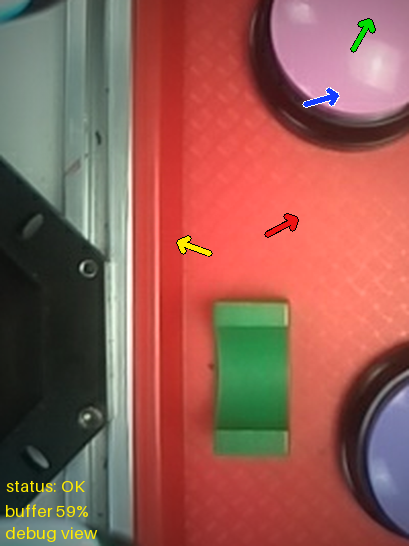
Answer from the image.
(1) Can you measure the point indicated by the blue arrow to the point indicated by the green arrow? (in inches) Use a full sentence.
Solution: The estimated distance from the point indicated by the green arrow to the point indicated by the blue arrow is 1.2 in.
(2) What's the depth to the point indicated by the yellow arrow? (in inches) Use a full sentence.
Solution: The point indicated by the yellow arrow sits 11.6 in from the camera.
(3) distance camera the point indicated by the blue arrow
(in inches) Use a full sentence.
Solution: Looking through the camera, the point indicated by the blue arrow is about 10.2 in away.
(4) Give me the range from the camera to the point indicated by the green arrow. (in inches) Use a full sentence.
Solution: The distance between the lens and the point indicated by the green arrow is 10.1 in.
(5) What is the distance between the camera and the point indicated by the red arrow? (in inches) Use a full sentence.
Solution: The point indicated by the red arrow lies at roughly 11.5 in from the camera.
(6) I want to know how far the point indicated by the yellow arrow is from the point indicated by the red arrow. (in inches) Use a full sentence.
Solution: A straight line from the point indicated by the yellow arrow to the point indicated by the red arrow would be 2.0 in long.
